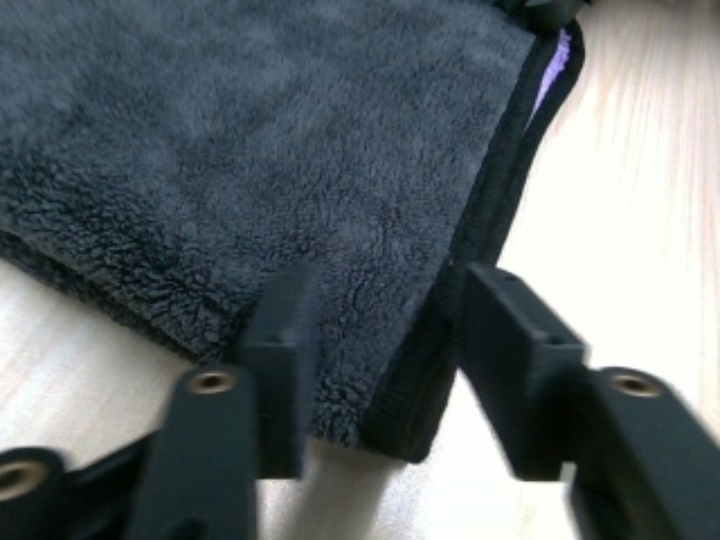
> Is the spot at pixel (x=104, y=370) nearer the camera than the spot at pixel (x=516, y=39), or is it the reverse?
spot at pixel (x=104, y=370)
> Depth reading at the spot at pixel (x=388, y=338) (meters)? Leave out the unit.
0.101
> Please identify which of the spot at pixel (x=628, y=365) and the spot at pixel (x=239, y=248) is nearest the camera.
spot at pixel (x=239, y=248)
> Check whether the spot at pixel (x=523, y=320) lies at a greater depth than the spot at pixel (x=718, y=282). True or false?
false
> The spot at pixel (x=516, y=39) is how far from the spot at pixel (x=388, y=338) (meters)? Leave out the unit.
0.142
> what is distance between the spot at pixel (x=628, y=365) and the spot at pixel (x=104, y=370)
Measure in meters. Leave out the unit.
0.147
